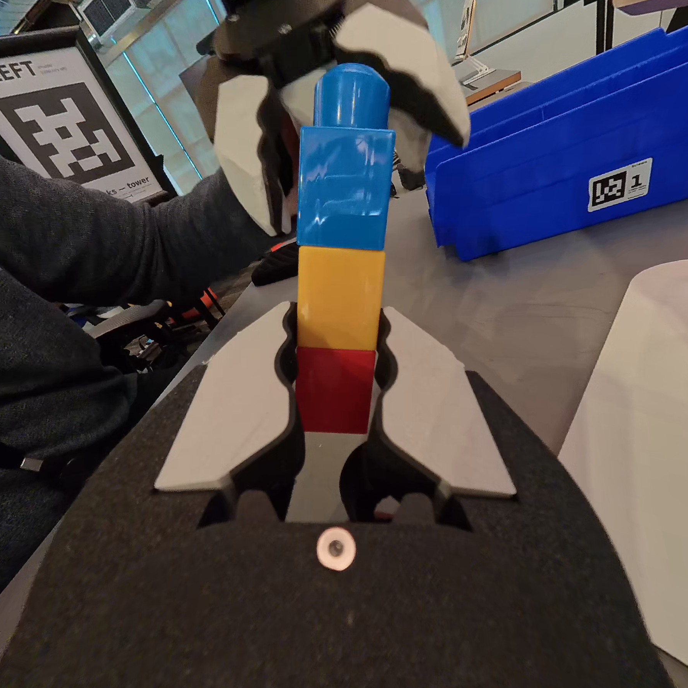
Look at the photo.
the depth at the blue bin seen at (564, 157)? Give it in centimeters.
around 24.9 cm
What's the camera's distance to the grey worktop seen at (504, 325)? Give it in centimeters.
around 23.8 cm
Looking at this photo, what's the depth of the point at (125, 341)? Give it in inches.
around 18.9 in
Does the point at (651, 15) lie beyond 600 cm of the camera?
no
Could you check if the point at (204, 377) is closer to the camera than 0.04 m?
no
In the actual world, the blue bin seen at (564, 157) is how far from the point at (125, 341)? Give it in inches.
around 23.2 in
